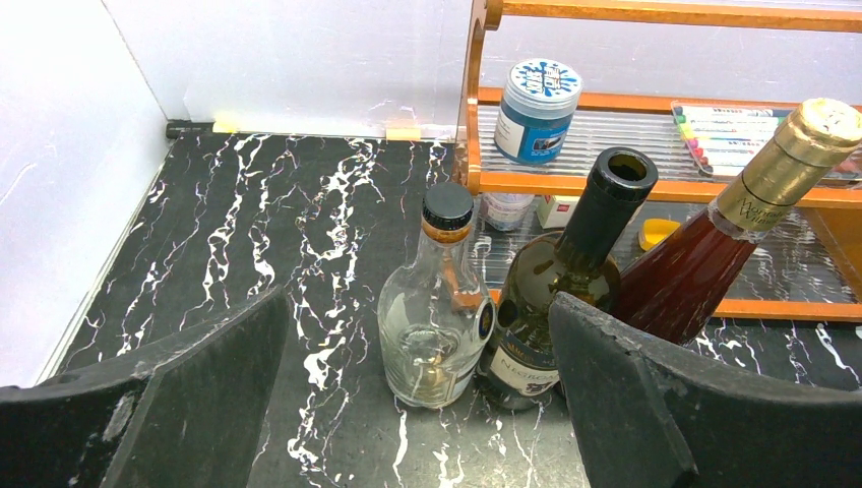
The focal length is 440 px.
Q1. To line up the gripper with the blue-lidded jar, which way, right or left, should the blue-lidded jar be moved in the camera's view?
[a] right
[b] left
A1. b

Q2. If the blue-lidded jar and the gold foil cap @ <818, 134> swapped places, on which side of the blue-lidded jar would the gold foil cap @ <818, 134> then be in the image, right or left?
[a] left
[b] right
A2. a

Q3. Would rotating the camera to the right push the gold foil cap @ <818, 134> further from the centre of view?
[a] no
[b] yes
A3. a

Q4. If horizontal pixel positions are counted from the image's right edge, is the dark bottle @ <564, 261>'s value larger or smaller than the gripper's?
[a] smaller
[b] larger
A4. a

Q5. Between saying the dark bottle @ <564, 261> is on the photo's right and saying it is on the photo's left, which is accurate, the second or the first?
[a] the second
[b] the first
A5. b

